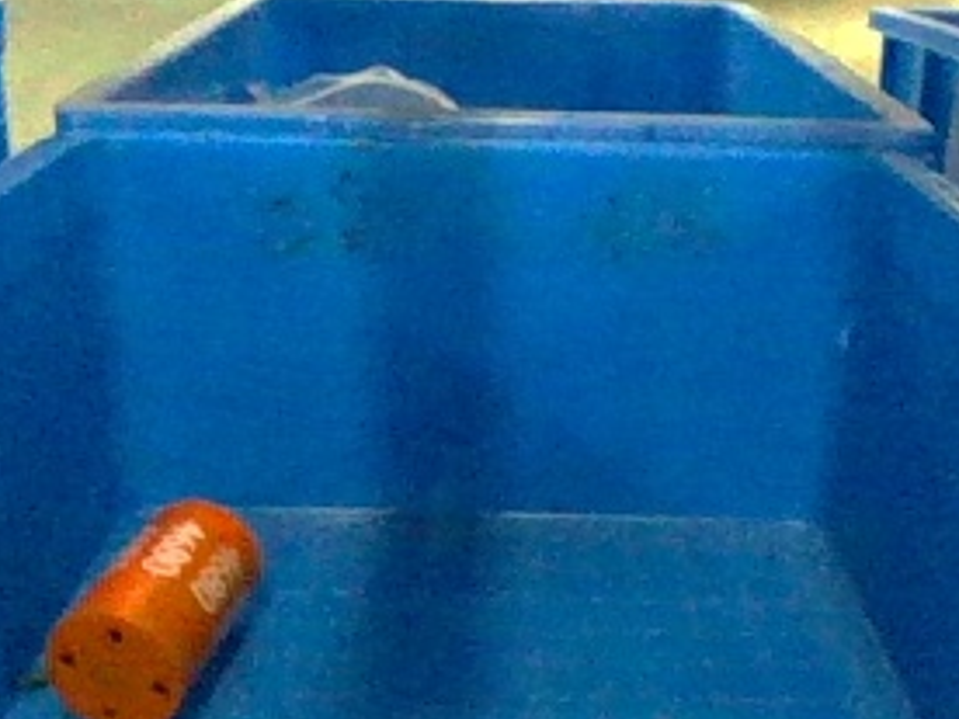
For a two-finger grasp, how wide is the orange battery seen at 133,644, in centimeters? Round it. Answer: 4 cm
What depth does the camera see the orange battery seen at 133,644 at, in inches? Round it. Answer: I'd say 17 in.
